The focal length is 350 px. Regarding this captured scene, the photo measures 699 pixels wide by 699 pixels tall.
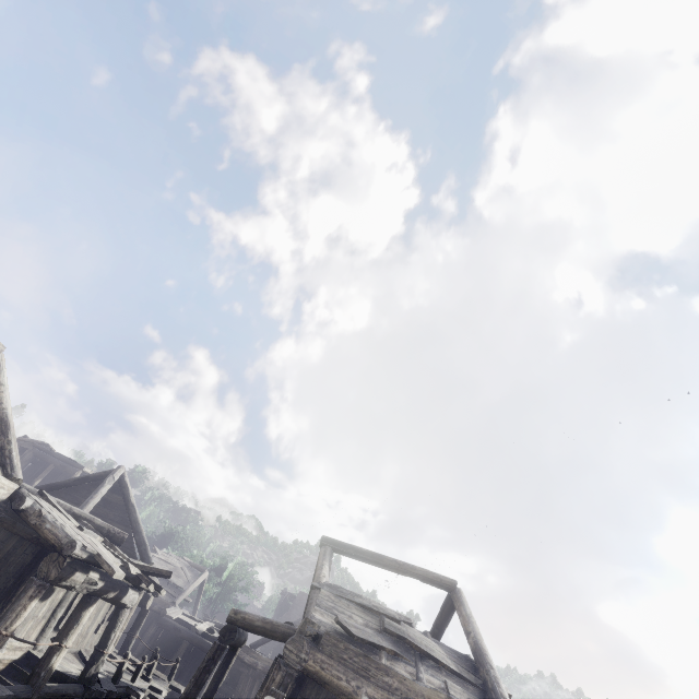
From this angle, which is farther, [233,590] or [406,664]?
[233,590]

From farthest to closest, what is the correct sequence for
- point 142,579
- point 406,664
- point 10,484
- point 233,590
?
point 233,590 → point 142,579 → point 10,484 → point 406,664

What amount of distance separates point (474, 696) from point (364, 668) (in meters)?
2.66

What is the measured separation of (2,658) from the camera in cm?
952

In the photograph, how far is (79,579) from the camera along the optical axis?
8.53m

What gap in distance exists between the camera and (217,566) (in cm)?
4003

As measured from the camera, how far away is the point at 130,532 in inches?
643

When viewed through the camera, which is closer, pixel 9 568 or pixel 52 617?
pixel 9 568

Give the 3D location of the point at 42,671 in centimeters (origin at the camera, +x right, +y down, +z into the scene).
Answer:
(-725, 759, 824)

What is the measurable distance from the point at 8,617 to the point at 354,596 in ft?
25.5

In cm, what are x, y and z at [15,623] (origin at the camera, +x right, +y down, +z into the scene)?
(-686, 563, 719)

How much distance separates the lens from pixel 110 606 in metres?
13.5

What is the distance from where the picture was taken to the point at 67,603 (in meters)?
11.2

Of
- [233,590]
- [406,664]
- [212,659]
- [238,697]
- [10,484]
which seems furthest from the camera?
[233,590]

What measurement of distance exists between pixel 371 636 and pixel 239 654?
22.2 m

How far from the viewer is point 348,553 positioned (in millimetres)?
12898

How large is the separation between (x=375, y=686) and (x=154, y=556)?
29.0m

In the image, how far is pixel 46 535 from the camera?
324 inches

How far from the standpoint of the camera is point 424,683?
758cm

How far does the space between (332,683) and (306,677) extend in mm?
565

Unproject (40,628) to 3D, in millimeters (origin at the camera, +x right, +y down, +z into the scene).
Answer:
(-9325, 8433, 10562)

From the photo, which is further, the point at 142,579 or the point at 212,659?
the point at 212,659

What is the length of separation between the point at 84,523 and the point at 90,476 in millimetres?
8626
